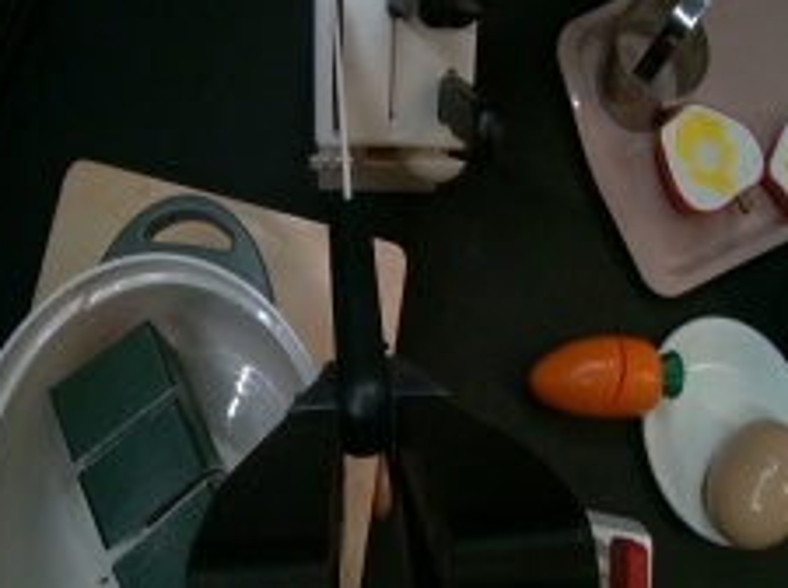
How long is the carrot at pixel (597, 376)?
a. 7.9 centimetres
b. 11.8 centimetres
a
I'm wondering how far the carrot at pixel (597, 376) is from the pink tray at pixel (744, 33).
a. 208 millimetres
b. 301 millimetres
a
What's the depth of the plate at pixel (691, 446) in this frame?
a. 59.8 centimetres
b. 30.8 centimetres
b
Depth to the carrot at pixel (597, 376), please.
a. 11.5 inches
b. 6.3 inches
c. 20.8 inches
a
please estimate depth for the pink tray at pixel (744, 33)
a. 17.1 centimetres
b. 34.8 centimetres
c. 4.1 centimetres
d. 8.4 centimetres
b
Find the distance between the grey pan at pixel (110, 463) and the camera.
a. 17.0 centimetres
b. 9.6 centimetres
a
